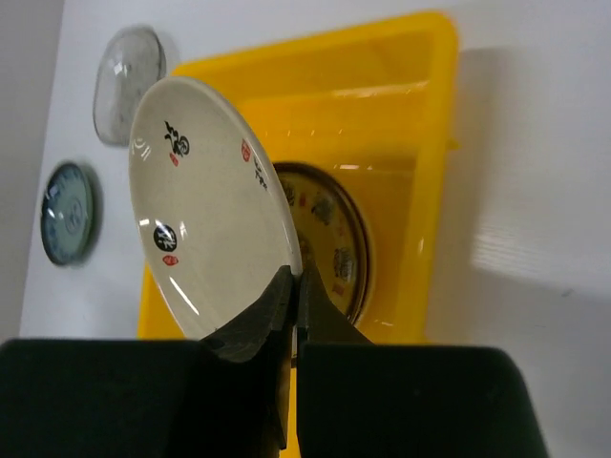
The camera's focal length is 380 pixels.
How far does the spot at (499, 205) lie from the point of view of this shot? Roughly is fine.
I'd say 0.23 meters.

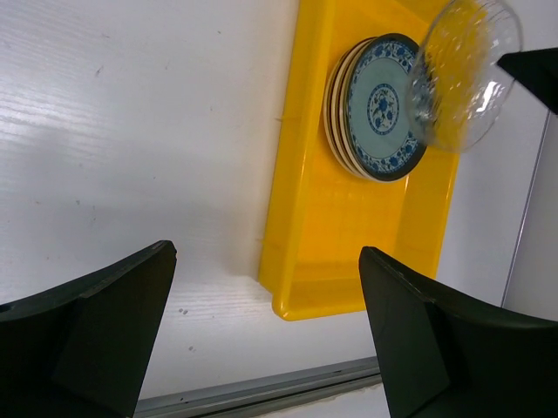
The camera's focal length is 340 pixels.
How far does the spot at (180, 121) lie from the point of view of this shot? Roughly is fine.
I'd say 0.29 meters.

